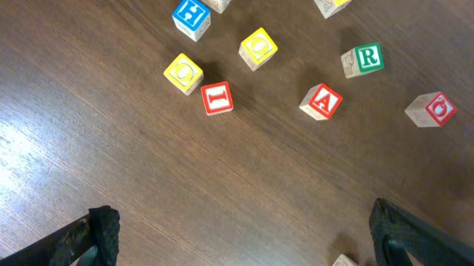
tool-frame move to the cube at column 259, row 48: right 2.4 cm / up 4.0 cm / forward 20.5 cm
